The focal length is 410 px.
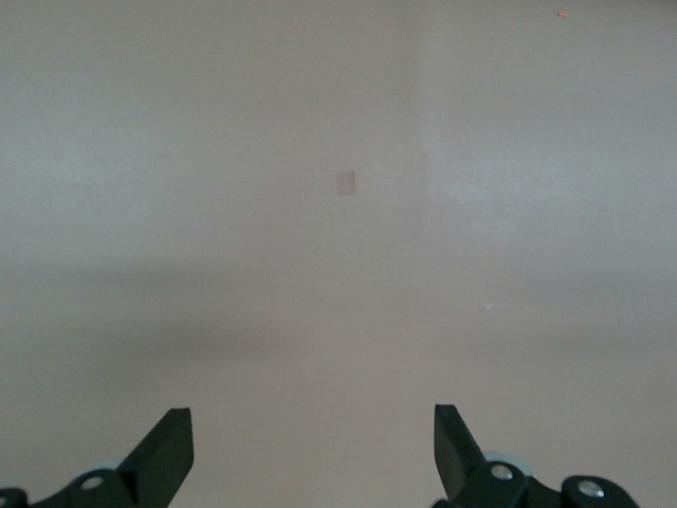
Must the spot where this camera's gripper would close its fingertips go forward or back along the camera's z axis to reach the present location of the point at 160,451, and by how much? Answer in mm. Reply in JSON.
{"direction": "back", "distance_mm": 40}

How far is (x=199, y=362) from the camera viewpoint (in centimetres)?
52.8

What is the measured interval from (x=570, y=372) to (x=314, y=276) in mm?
369

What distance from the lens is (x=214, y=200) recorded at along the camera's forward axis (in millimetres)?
510

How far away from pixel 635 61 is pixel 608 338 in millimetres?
358

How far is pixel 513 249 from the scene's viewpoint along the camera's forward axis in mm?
532

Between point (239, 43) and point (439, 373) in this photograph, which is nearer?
point (239, 43)

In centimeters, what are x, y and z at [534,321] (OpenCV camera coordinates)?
(25.6, 8.3, 54.2)

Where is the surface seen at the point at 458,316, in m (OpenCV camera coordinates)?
(0.153, 0.076, 0.537)

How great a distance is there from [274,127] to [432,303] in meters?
0.299

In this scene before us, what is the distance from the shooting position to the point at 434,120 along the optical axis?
0.513 metres

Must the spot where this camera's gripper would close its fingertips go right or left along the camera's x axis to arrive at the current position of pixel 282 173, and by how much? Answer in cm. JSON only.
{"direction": "left", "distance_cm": 6.3}

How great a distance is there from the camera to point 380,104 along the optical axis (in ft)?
1.666

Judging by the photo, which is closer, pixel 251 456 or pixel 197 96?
pixel 197 96

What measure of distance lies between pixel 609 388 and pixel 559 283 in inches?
6.55

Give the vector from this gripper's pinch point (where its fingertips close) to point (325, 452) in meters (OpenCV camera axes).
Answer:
(-0.012, 0.197, 0.382)

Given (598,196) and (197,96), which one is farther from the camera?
(598,196)

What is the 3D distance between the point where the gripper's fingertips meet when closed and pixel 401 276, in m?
0.377

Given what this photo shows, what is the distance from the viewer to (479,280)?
0.534 metres

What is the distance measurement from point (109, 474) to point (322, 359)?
43.5 centimetres

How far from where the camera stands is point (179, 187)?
50.7cm

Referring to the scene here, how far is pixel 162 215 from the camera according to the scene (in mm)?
509

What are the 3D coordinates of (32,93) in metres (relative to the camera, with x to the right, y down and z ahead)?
(-0.372, -0.198, 0.489)

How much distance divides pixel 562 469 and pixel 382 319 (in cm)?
33.2

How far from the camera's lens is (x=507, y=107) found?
0.515 meters
